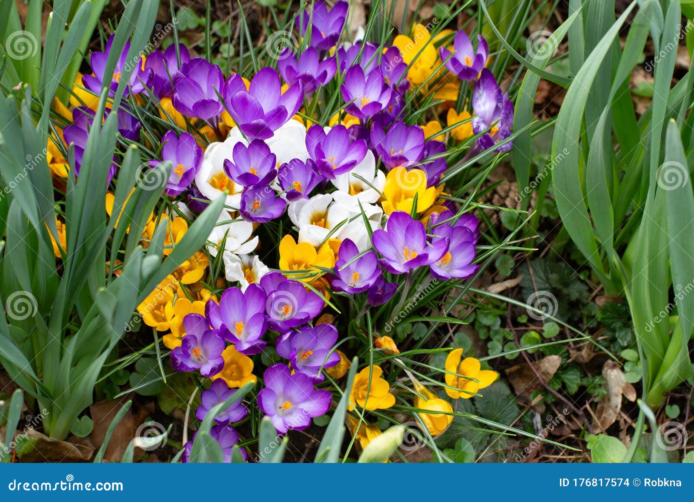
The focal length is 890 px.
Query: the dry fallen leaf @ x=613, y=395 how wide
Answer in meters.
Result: about 0.022 m
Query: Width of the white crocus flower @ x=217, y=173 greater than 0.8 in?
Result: yes
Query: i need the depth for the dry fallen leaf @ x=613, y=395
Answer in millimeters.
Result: about 638 mm
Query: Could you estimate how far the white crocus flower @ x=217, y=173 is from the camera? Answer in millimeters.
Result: about 577 mm
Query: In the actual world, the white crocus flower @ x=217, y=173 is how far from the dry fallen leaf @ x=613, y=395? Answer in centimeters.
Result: about 32.2 cm
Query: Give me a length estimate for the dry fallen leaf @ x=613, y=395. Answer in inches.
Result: about 1.9 in
